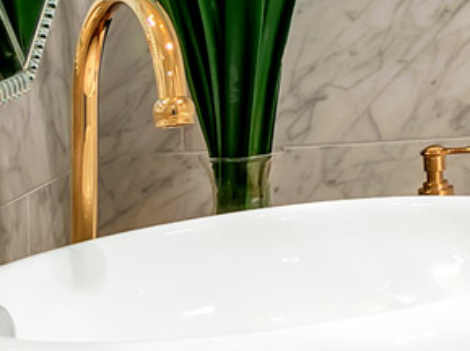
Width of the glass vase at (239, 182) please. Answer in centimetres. 6.0
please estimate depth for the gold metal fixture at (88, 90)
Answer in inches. 61.1
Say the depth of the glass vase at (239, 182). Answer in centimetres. 177.9
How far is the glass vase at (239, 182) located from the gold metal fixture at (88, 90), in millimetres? 283
